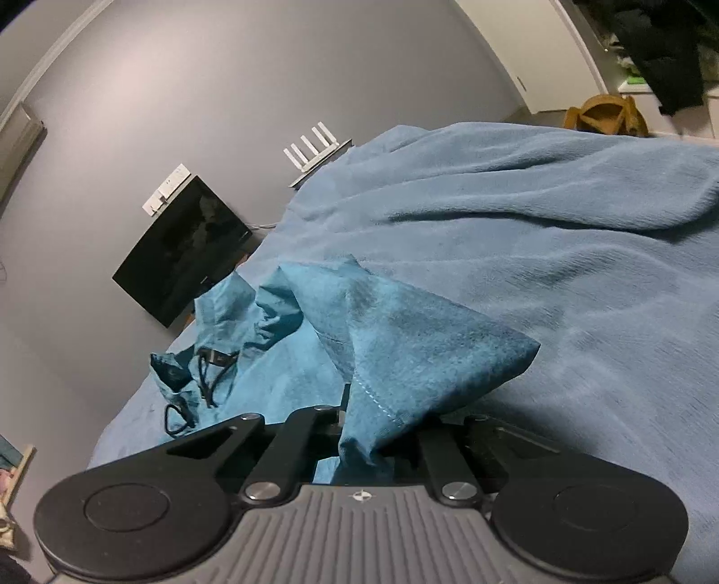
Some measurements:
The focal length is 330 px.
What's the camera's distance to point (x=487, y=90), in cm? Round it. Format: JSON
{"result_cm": 217}
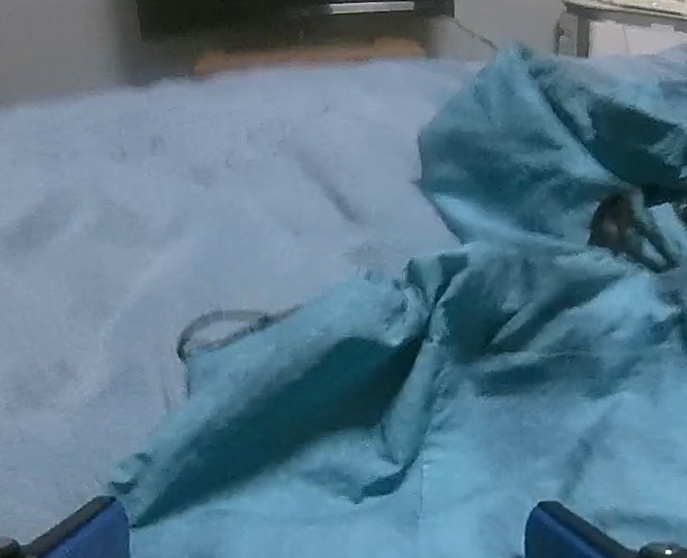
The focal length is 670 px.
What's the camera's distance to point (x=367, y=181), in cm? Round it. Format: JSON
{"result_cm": 51}
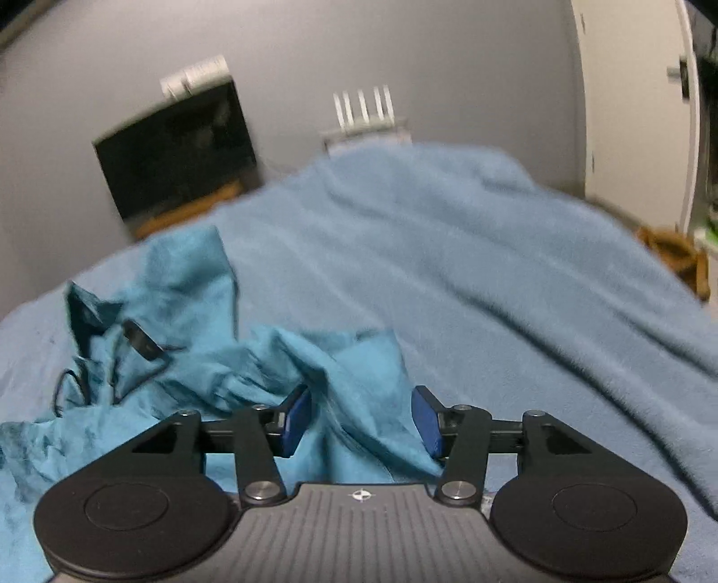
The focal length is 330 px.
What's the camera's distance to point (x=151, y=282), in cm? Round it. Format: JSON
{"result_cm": 36}
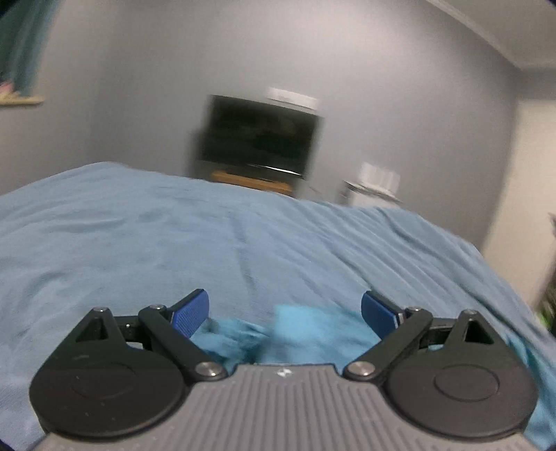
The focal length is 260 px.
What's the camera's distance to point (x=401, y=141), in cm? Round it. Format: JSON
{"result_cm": 214}
